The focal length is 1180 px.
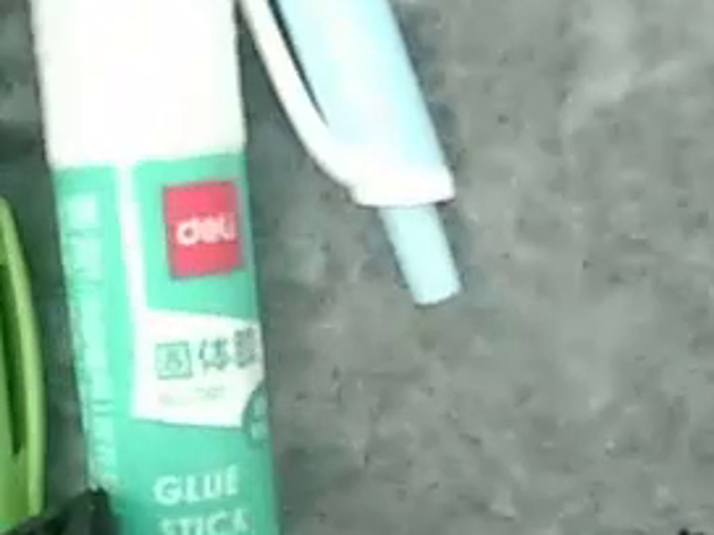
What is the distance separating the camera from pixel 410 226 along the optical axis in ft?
0.436

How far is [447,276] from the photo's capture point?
13.5 cm

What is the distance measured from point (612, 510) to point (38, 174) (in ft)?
0.253

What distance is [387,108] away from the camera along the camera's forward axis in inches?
5.09

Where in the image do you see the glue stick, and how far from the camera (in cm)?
(158, 323), 12.1 cm

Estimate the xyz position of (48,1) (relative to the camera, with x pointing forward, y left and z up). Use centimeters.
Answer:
(12.1, 3.2, 2.7)

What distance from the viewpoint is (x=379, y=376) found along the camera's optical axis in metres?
0.137

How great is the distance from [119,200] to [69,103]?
11 millimetres

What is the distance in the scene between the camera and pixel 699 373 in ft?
0.470

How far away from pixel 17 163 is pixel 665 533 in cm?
8.7

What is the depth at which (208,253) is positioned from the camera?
0.401ft

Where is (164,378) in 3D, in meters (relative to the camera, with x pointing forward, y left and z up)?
(0.121, 0.020, -0.012)

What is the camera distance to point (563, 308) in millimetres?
140

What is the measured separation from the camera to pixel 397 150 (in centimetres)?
12.9

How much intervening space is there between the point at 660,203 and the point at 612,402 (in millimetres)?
23
